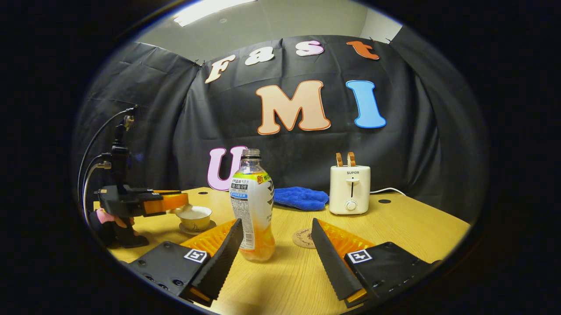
Check whether the point at (292, 100) lies at a greater depth than the point at (225, 134). Reply YES or NO. Answer: NO.
Is the gap between the camera and the point at (349, 84) smaller than 30 cm? Reply YES or NO. Answer: NO.
Does the gap between the lens and the point at (359, 165) exceed 30 cm? Reply YES or NO. Answer: YES.
